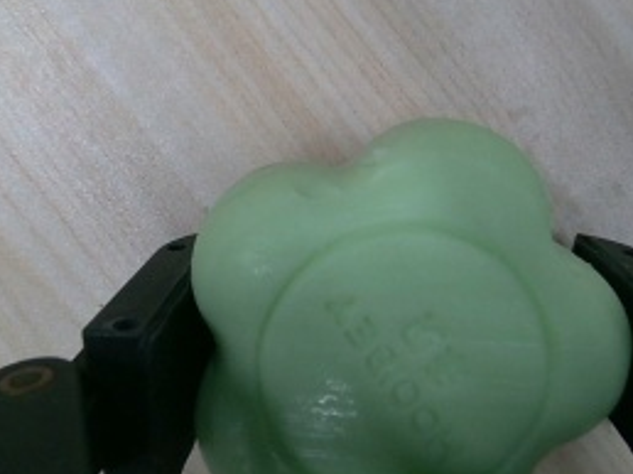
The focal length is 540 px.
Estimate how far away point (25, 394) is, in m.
0.061
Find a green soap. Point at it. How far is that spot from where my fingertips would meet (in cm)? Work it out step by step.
Where the fingertips would meet: pixel (384, 256), depth ≈ 11.2 cm
Green soap: pixel (420, 330), depth ≈ 6.6 cm
Ahead = object depth − fingertip depth = 6.6 − 11.2 = -4.6 cm
Right of the fingertips ≈ 0.1 cm
Down from the fingertips ≈ 0.6 cm
Straight-line distance = √(ahead² + right² + down²) = √((-4.6)² + 0.1² + 0.6²) = 4.6 cm
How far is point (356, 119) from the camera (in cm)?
10.2
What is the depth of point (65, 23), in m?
0.100
